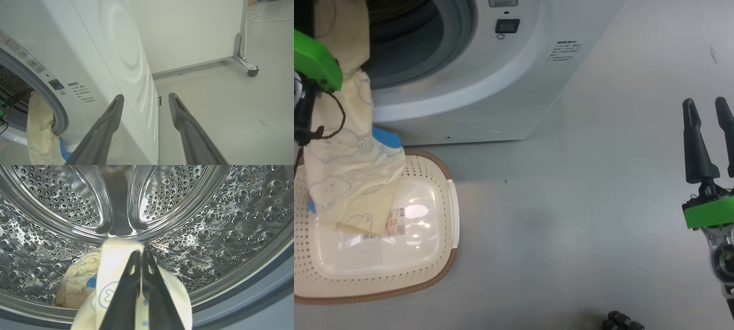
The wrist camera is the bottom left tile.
[INFO] estimated depth of the drum @ 31,200: 0.351 m.
[INFO] estimated depth of pixel 174,237: 0.422 m.
[INFO] estimated depth of pixel 38,310: 0.175 m.
[INFO] estimated depth of pixel 98,177: 0.335 m.
[INFO] estimated depth of pixel 166,194: 0.412 m.
[INFO] estimated depth of pixel 230,253: 0.302 m.
[INFO] distance camera to pixel 208,184: 0.389 m.
